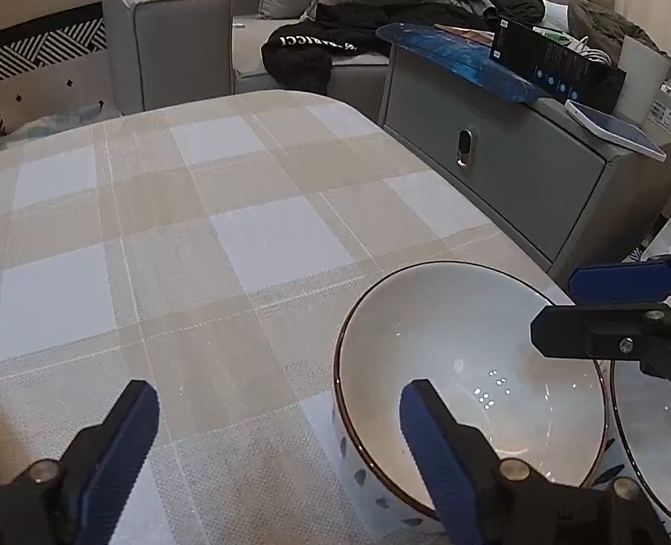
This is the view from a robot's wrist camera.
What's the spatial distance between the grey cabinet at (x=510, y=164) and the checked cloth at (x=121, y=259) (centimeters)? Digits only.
50.9

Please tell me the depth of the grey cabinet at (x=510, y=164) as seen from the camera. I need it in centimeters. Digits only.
54.3

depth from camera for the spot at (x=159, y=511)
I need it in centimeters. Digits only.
14.5

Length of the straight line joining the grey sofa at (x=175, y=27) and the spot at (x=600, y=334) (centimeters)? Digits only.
72.9

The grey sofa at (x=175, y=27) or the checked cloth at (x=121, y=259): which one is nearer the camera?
checked cloth

